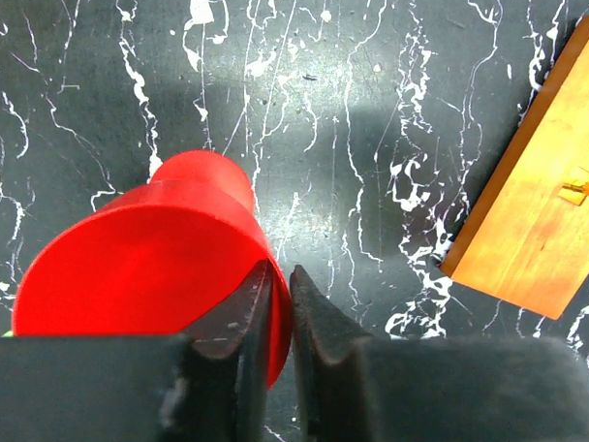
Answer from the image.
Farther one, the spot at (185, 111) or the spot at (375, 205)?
spot at (375, 205)

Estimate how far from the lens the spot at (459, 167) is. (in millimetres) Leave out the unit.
295

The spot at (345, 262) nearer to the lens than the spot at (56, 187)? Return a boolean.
False

